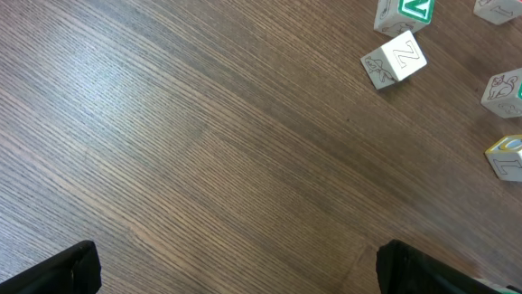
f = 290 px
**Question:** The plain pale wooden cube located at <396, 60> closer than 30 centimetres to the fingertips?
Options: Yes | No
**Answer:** Yes

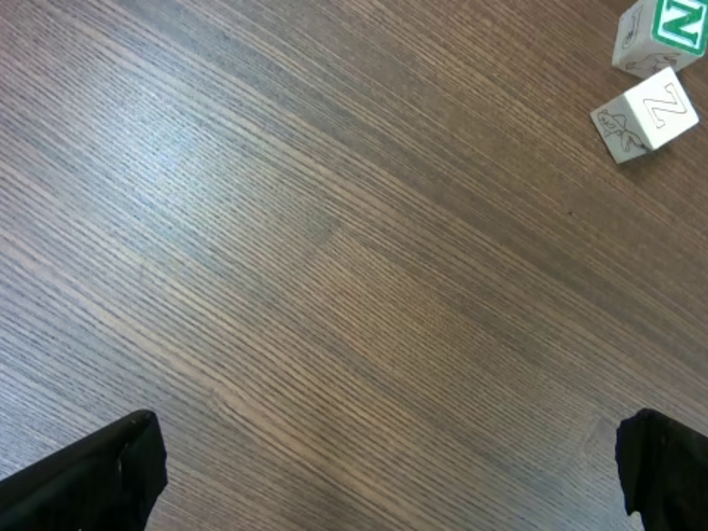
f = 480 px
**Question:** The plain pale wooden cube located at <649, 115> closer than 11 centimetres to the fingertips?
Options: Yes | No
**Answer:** No

